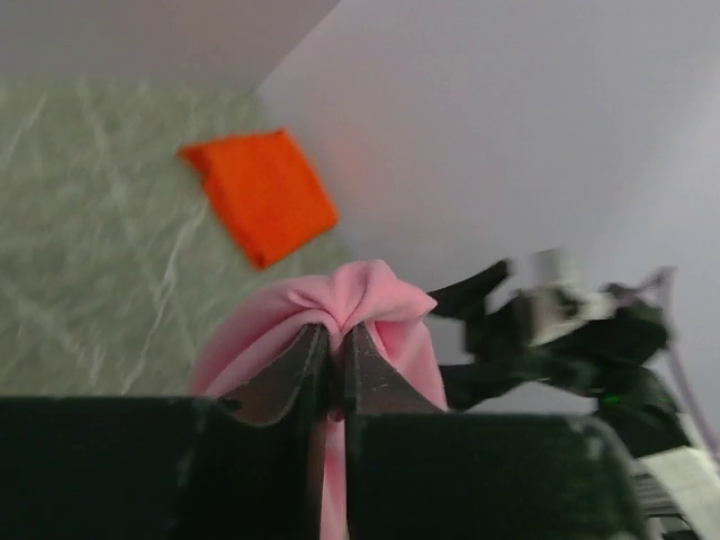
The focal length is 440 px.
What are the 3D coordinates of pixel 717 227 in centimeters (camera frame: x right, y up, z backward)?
(51.0, 6.4, -61.9)

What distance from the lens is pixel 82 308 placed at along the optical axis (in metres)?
0.431

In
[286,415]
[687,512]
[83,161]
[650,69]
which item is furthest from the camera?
[650,69]

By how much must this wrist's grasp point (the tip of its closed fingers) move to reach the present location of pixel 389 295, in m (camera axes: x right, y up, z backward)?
(0.016, 0.010, 0.006)

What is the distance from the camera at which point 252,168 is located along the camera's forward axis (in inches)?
27.09

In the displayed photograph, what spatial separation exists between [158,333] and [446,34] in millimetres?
602

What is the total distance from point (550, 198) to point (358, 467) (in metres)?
0.745

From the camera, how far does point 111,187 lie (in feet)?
1.693

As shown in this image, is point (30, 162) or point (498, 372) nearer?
point (498, 372)

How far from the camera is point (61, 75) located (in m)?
0.526

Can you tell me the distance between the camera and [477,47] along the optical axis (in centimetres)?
67.3

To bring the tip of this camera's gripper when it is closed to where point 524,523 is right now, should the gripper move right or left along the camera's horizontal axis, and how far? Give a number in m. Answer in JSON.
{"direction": "right", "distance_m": 0.017}

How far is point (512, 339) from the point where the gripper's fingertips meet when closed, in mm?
314

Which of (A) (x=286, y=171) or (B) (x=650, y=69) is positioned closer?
(B) (x=650, y=69)

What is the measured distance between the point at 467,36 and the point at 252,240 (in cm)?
45.2

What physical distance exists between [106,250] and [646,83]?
2.377 feet

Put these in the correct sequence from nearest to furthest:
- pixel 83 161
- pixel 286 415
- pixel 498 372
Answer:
pixel 286 415 < pixel 498 372 < pixel 83 161

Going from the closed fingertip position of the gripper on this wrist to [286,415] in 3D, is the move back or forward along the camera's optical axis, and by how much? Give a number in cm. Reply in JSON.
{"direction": "back", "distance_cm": 8.3}

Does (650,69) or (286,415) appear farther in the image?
(650,69)

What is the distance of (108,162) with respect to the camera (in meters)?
0.527

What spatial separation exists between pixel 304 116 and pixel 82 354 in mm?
580

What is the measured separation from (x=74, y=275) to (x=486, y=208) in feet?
1.961

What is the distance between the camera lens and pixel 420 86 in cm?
72.5

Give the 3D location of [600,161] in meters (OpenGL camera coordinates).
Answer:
(0.362, 0.167, -0.653)

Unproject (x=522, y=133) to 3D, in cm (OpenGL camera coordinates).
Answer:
(25.6, 21.8, -68.4)

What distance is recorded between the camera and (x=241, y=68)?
75.3cm

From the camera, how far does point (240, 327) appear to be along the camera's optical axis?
13.8 cm
